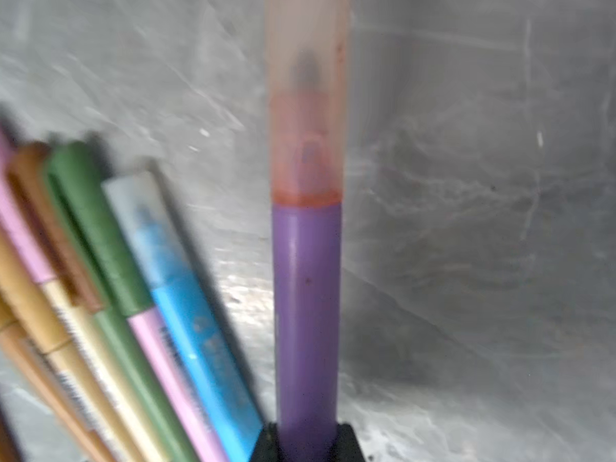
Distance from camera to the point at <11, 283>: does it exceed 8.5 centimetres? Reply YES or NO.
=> YES
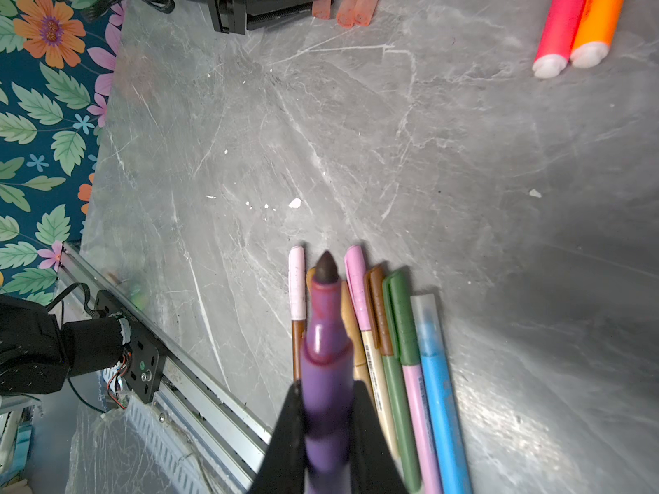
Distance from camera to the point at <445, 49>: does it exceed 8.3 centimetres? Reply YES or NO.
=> YES
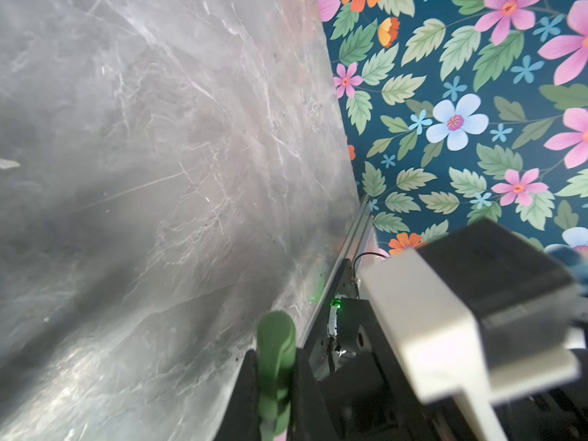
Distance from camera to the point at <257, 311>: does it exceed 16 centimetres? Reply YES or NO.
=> YES
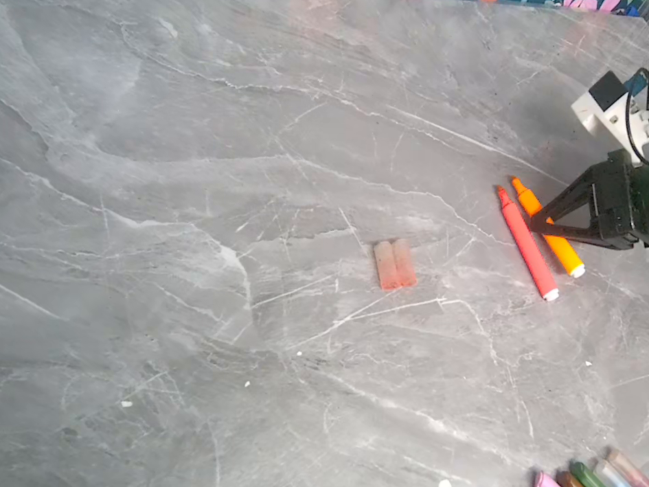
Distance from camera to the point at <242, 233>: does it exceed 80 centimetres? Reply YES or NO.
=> NO
